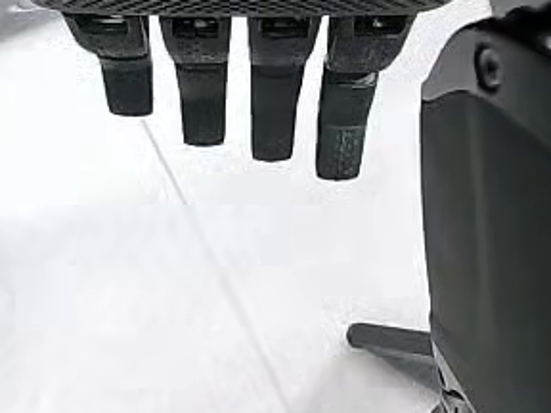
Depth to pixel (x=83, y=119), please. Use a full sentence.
Pixel (x=83, y=119) lies at roughly 60 cm from the camera.
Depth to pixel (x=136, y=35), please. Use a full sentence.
Pixel (x=136, y=35) lies at roughly 13 cm from the camera.
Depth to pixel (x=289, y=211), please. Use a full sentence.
Pixel (x=289, y=211) lies at roughly 74 cm from the camera.
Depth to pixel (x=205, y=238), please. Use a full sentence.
Pixel (x=205, y=238) lies at roughly 67 cm from the camera.
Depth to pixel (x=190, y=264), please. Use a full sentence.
Pixel (x=190, y=264) lies at roughly 66 cm from the camera.
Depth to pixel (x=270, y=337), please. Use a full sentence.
Pixel (x=270, y=337) lies at roughly 71 cm from the camera.
